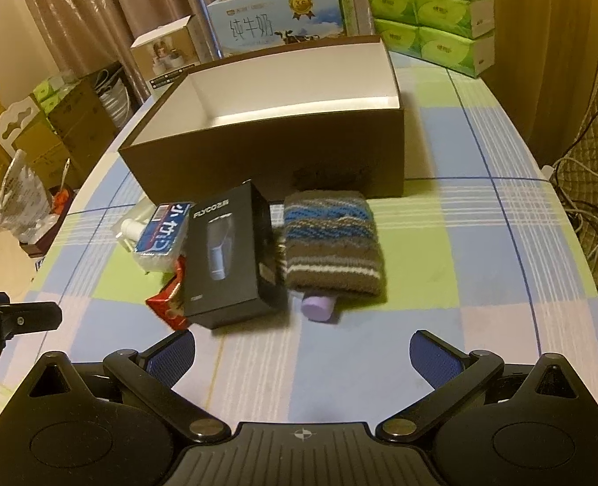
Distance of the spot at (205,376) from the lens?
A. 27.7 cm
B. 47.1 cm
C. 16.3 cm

A.

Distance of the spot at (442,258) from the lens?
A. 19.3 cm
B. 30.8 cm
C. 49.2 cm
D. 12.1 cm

B.

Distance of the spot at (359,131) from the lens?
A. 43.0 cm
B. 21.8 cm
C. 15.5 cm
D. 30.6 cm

D.

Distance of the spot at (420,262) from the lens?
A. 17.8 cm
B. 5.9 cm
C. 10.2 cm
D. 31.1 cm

D.

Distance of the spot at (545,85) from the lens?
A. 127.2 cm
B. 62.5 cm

B.

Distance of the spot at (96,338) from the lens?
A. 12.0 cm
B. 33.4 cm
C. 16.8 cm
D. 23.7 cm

B.

